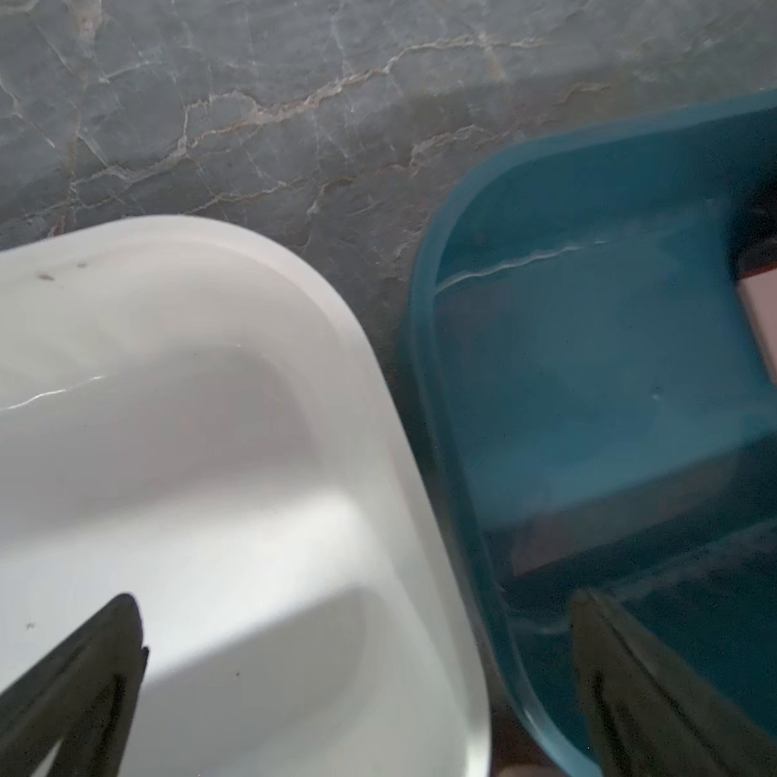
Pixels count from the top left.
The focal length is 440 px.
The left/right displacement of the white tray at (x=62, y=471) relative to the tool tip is 10 cm to the left.
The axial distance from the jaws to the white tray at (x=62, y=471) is 6 cm.
